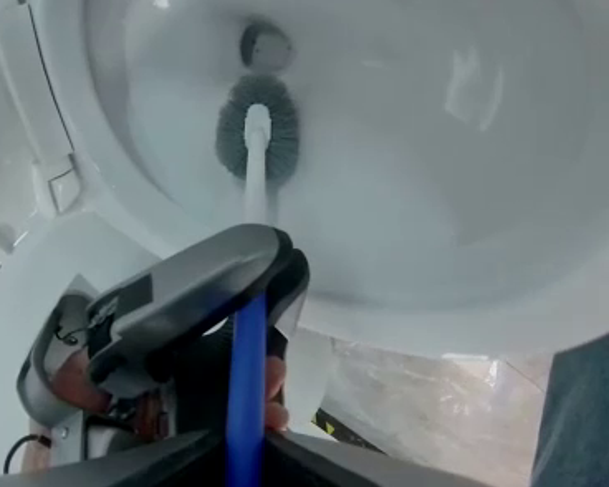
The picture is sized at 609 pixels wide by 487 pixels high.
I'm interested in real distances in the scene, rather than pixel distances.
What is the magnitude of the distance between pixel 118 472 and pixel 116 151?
319 mm

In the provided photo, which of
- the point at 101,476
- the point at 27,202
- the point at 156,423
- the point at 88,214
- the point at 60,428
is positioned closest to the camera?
the point at 101,476

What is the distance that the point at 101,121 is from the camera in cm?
22.9

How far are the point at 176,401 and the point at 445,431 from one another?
1.04 meters

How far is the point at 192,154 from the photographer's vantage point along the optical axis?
29.3cm

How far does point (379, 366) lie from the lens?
0.76 m

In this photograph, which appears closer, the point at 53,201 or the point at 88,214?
the point at 53,201

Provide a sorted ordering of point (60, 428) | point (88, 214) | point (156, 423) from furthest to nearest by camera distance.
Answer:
point (88, 214)
point (156, 423)
point (60, 428)

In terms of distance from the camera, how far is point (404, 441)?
87.9 centimetres

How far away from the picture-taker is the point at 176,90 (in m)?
0.30

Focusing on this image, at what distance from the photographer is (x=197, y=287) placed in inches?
3.30

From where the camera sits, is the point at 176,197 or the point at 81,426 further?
the point at 176,197

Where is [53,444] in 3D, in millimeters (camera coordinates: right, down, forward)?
(-113, 87, 52)

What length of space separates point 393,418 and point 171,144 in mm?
1115

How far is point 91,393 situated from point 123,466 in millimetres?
59

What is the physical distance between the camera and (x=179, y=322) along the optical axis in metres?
0.08

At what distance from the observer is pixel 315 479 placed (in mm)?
55

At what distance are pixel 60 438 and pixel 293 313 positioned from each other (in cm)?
12.8

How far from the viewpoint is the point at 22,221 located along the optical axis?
8.00 inches

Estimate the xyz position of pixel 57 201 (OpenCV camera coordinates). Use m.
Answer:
(-0.304, -0.076, 0.229)

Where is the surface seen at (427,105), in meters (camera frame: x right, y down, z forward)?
(0.100, -0.112, 0.196)

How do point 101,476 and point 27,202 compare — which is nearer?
point 101,476

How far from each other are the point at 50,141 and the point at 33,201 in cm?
8.5
